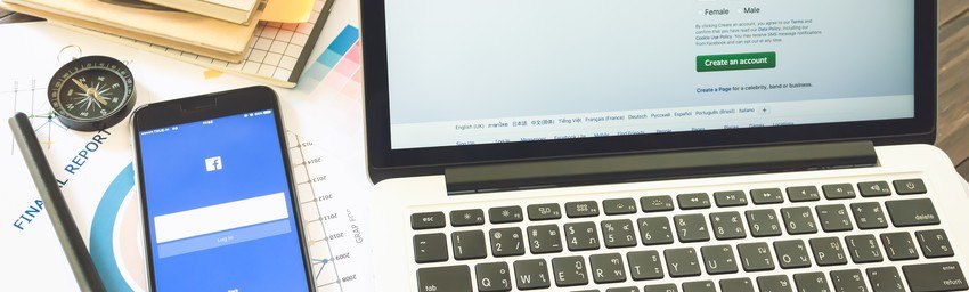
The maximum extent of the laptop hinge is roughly 22.4 centimeters.
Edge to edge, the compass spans 4.9 centimeters.
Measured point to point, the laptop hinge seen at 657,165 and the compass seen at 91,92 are 32.4 centimeters apart.
